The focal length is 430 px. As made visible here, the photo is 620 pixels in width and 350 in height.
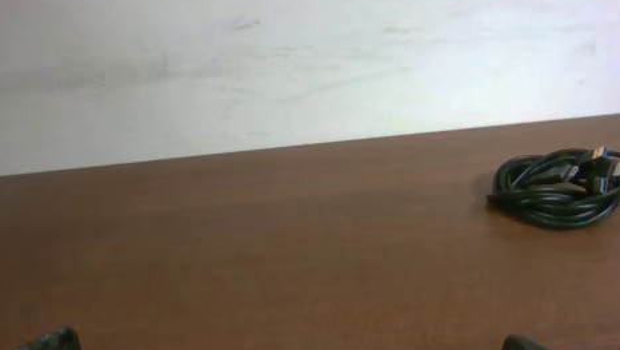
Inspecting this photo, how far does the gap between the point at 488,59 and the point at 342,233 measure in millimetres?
335

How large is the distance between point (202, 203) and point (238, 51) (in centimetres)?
20.7

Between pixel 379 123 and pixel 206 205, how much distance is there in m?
0.27

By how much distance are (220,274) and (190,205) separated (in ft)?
0.47

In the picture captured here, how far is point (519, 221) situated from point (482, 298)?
123mm

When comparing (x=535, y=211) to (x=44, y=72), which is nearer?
(x=535, y=211)

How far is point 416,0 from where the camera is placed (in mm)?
552

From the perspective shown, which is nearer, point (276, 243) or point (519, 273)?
point (519, 273)

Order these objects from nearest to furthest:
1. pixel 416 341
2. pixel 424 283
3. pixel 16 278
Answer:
pixel 416 341
pixel 424 283
pixel 16 278

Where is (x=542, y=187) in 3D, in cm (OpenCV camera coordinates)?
(22.2, 1.3, 41.9)

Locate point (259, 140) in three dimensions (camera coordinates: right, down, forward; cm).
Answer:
(-7.3, -4.8, 62.6)

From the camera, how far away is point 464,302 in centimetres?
33.1

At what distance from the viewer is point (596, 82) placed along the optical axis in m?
0.61

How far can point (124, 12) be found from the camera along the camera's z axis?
0.54 metres

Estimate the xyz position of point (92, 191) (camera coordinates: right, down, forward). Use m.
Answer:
(-0.284, 0.022, 0.555)

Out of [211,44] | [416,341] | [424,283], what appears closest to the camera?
[416,341]

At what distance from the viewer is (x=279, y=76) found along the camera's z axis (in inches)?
23.07

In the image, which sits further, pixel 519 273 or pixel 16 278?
pixel 16 278

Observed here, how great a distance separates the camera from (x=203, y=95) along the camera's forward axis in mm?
592

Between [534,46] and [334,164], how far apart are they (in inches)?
12.07

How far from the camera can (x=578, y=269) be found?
0.35 meters

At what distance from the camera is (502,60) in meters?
0.59

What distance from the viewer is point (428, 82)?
23.56 inches
